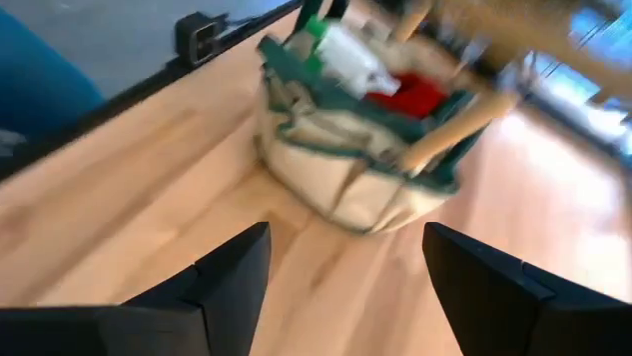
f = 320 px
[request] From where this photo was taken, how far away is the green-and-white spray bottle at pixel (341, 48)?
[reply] 0.259 meters
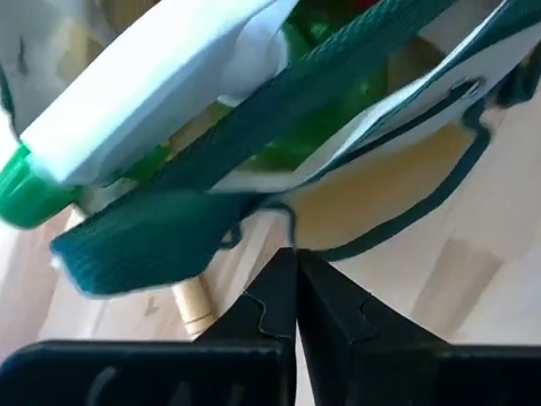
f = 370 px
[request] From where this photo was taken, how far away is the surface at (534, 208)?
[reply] 0.201 meters
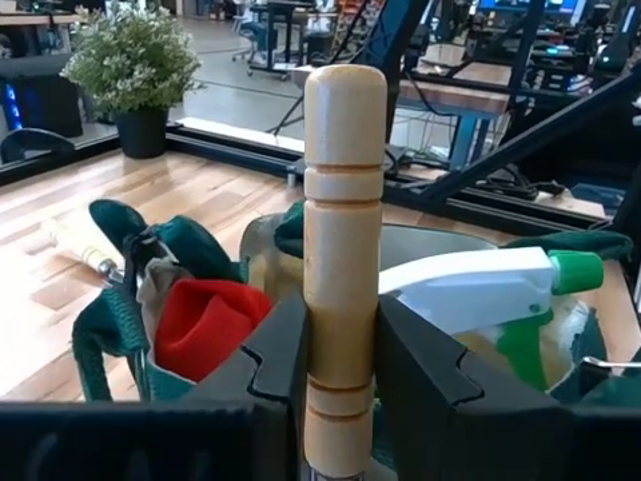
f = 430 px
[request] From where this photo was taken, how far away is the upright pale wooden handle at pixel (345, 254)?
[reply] 0.095 meters
